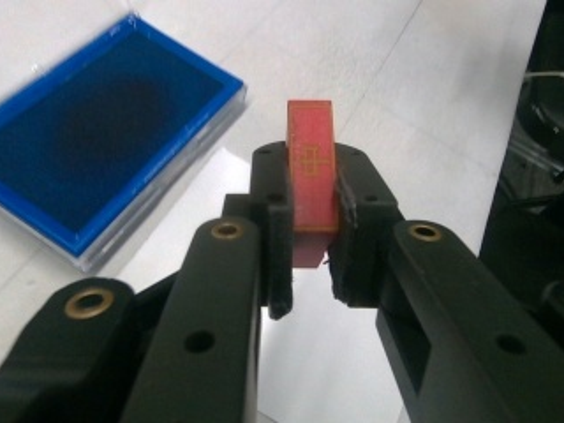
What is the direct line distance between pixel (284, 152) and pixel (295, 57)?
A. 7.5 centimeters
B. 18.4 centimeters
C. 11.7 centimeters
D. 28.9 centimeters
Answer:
B
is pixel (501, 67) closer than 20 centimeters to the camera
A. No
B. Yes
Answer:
A
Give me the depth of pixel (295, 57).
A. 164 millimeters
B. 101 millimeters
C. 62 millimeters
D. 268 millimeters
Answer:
D
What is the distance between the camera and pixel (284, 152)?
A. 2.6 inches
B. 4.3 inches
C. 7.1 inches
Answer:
B
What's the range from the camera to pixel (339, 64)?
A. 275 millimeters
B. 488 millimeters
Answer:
A
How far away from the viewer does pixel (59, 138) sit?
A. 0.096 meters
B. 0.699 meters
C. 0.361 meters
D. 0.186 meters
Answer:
D
